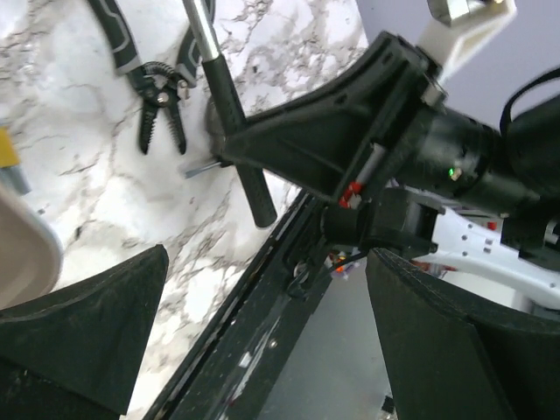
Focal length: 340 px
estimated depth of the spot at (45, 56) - 0.227 metres
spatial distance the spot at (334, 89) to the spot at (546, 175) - 0.130 metres
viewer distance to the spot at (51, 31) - 0.228 metres
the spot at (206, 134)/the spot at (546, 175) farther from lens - the spot at (206, 134)
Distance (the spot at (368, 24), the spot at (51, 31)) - 0.472 metres
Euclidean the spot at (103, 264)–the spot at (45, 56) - 0.152 metres
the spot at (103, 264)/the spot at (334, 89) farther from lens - the spot at (103, 264)
